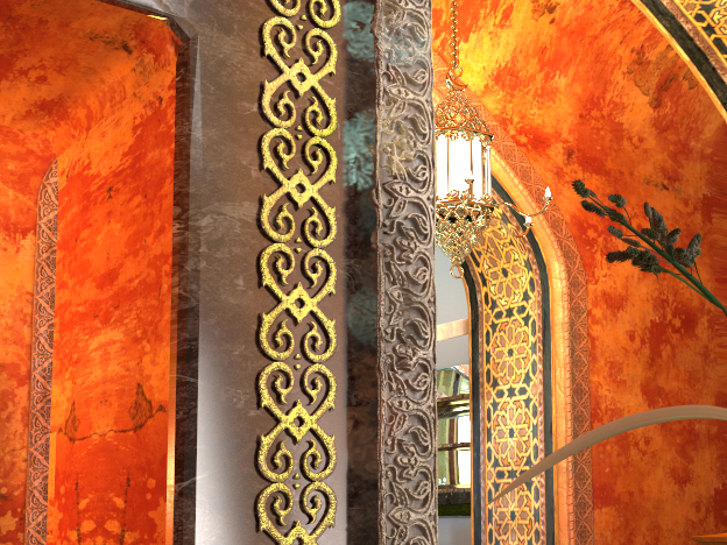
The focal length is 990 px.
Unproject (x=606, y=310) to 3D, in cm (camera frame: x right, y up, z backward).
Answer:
(204, -31, -821)

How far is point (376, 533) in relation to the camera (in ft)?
9.77

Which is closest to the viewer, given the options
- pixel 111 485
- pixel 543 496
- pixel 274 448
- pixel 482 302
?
pixel 274 448

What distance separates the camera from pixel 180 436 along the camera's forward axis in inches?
108

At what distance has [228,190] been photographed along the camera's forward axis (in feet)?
9.66

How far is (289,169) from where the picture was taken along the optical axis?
3.04m

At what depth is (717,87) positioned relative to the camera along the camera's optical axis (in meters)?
6.05

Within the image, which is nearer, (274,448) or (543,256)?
(274,448)

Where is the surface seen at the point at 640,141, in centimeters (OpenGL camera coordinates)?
(243, 118, -874)

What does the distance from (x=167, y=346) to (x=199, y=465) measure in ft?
1.12

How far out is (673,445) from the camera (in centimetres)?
838

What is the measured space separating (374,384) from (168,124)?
955mm

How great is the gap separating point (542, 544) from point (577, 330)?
176 centimetres

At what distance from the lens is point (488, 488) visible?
8324 millimetres

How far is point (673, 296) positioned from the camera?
28.6 feet

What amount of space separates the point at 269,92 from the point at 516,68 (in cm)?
517

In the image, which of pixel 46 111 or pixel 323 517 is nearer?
pixel 323 517

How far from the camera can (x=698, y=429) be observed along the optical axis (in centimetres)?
859

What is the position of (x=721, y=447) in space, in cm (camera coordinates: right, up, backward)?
(332, -161, -873)

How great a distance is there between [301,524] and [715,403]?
22.5 feet

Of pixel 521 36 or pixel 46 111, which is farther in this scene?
pixel 521 36

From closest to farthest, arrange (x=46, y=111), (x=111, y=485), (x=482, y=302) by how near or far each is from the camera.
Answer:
(x=111, y=485) → (x=46, y=111) → (x=482, y=302)

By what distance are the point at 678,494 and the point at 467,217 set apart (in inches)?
143
